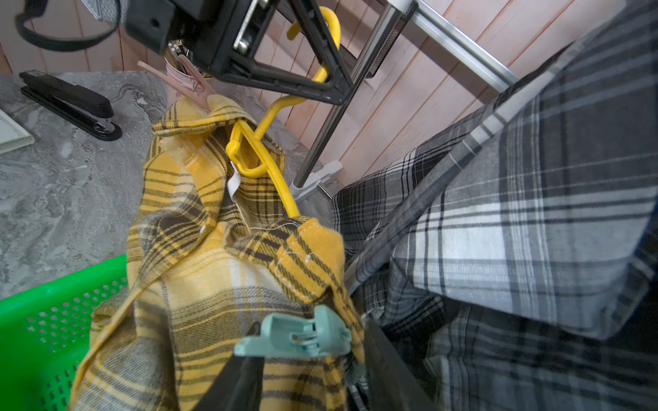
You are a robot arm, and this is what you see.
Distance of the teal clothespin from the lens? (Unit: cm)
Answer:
8.9
